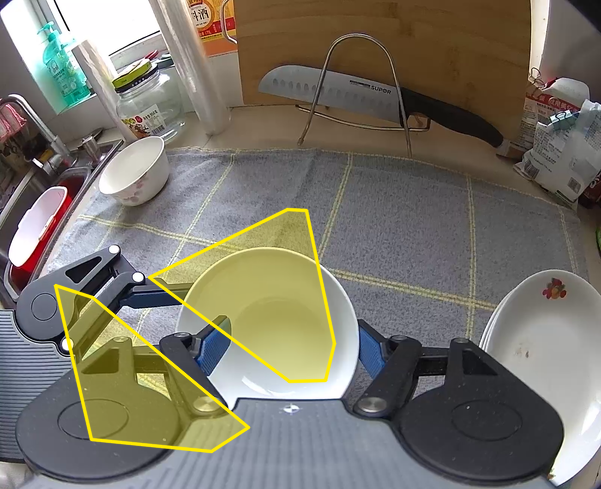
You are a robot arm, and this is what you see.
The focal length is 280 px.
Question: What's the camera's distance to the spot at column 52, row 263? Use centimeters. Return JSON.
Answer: {"value_cm": 32.8}

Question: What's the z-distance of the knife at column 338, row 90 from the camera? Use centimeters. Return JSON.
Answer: {"value_cm": 27.3}

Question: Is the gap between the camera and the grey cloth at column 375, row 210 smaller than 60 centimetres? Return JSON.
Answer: {"value": true}

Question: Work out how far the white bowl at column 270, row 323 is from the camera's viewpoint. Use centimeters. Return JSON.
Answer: {"value_cm": 15.3}

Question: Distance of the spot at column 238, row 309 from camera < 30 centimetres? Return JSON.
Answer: {"value": true}

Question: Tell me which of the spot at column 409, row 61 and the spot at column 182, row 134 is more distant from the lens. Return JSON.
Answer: {"value": "spot at column 182, row 134"}

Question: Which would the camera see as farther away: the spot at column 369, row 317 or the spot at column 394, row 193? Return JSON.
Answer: {"value": "spot at column 394, row 193"}

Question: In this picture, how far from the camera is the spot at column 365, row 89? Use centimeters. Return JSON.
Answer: {"value_cm": 26.0}

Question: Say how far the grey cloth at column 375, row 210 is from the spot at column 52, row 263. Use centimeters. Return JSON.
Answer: {"value_cm": 47.7}

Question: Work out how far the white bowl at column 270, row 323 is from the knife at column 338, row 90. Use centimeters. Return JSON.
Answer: {"value_cm": 26.4}

